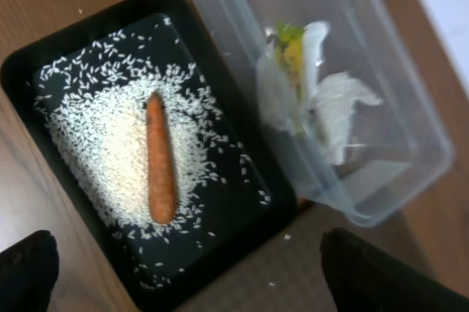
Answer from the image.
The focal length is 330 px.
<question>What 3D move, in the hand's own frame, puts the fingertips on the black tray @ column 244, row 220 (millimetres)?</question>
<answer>Move 62 millimetres right, 175 millimetres down and 210 millimetres forward.</answer>
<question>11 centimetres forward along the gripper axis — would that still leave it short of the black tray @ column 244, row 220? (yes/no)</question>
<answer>yes</answer>
